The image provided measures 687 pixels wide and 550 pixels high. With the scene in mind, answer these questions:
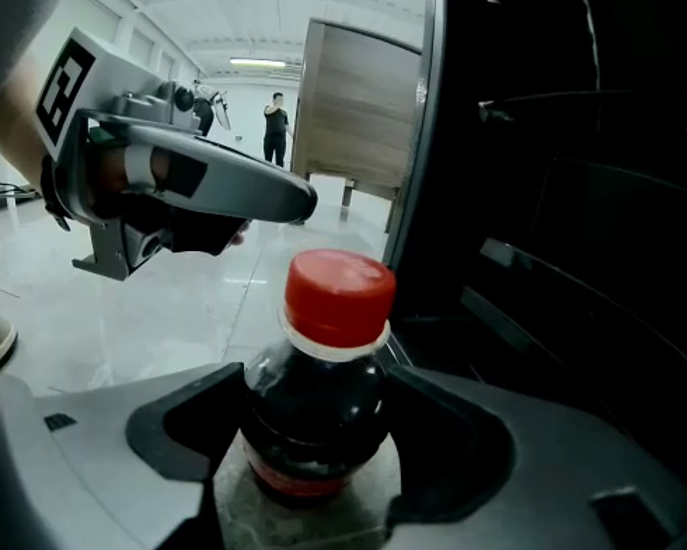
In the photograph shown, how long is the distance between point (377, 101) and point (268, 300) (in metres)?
0.78

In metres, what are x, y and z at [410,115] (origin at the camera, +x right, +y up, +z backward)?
(0.272, 0.604, -0.696)

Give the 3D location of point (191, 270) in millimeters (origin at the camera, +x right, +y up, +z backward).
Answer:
(-301, 7, -363)

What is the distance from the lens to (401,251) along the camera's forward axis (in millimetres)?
202

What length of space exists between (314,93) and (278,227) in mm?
494

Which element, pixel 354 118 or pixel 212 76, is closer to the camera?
pixel 354 118

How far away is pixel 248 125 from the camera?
15.005 ft

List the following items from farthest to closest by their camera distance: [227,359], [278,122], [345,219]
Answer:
[278,122], [345,219], [227,359]

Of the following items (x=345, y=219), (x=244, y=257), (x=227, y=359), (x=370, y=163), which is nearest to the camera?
(x=227, y=359)

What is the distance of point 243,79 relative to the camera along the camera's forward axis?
12.621 ft

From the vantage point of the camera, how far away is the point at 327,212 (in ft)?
3.80

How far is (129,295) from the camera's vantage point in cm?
24.9

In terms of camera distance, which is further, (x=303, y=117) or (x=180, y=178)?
(x=303, y=117)

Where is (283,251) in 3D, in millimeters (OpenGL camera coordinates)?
(-150, 58, -524)

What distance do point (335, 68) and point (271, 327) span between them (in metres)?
0.84

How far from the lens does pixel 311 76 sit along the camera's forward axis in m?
0.55

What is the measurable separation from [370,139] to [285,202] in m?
0.77

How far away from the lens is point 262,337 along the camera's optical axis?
0.25 metres

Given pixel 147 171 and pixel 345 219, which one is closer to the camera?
pixel 147 171

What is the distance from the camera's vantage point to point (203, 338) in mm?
225

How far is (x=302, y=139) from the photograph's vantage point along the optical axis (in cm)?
65.4

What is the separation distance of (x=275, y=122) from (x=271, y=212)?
4.29 metres

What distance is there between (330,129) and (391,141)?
24.2cm
